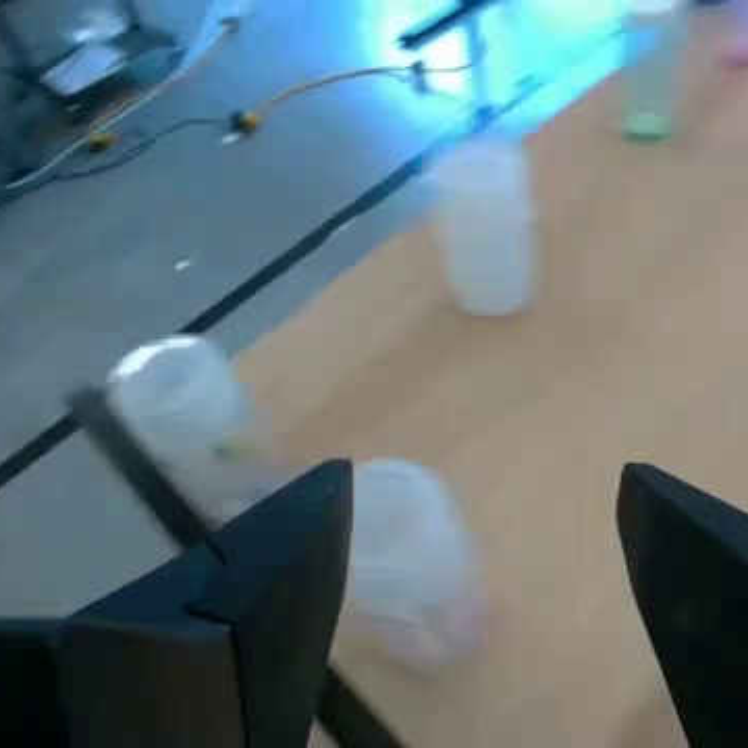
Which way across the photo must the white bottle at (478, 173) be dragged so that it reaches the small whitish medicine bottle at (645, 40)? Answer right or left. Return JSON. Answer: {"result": "right"}
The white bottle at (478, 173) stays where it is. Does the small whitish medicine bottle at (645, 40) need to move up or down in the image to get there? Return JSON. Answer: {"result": "down"}
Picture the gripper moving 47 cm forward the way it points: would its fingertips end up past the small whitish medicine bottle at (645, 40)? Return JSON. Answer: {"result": true}
